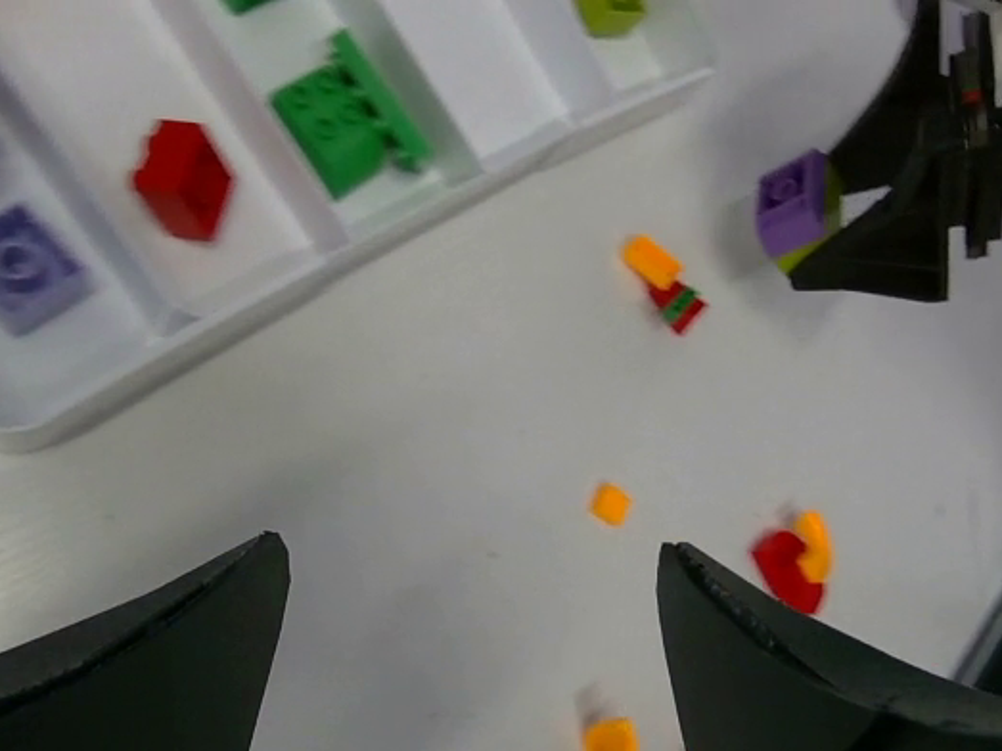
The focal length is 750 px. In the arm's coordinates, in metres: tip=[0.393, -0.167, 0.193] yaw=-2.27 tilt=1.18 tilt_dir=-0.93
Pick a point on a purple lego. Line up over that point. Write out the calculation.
Purple lego: pixel (18, 269)
Where the gripper would land: (265, 595)
Offset right in the image ≈ -0.101 m
Offset up in the image ≈ 0.107 m
Image right, in the arm's axes = (cos(yaw), sin(yaw)) = (cos(-2.27), sin(-2.27)) = (-0.644, -0.765)
Image up, in the arm's axes = (-sin(yaw), cos(yaw)) = (0.765, -0.644)
Move = offset right × image right + offset up × image up = -0.101 × (-0.644, -0.765) + 0.107 × (0.765, -0.644) = (0.147, 0.008) m
New position = tip + move = (0.393, -0.167) + (0.147, 0.008) = (0.540, -0.159) m
Length of the move = √(0.147² + 0.008²) = 0.147 m
Already lined up (within 0.02 m)? 0.147 ≥ 0.02, so no
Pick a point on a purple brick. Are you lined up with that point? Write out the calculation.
Purple brick: pixel (794, 190)
Where the gripper would land: (265, 595)
Offset right in the image ≈ 0.241 m
Offset up in the image ≈ 0.223 m
Image right, in the arm's axes = (cos(yaw), sin(yaw)) = (cos(-2.27), sin(-2.27)) = (-0.644, -0.765)
Image up, in the arm's axes = (-sin(yaw), cos(yaw)) = (0.765, -0.644)
Move = offset right × image right + offset up × image up = 0.241 × (-0.644, -0.765) + 0.223 × (0.765, -0.644) = (0.015, -0.328) m
New position = tip + move = (0.393, -0.167) + (0.015, -0.328) = (0.408, -0.495) m
Length of the move = √(0.015² + (-0.328)²) = 0.328 m
Lined up (within 0.02 m)? 0.328 ≥ 0.02, so no
